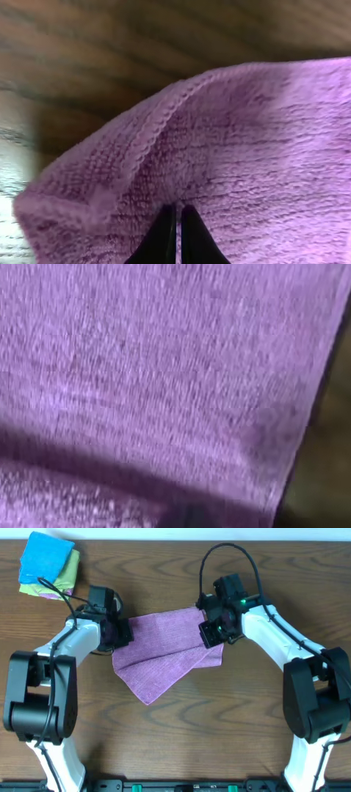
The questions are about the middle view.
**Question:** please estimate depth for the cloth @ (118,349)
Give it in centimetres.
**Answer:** 12.6 centimetres

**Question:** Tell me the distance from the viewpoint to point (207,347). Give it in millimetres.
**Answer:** 118 millimetres

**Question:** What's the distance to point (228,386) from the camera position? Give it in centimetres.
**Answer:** 11.9 centimetres

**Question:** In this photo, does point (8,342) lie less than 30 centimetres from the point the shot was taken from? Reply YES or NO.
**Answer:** YES

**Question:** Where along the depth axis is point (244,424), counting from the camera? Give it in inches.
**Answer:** 4.7 inches

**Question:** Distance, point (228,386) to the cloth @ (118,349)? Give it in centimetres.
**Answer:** 3.9 centimetres

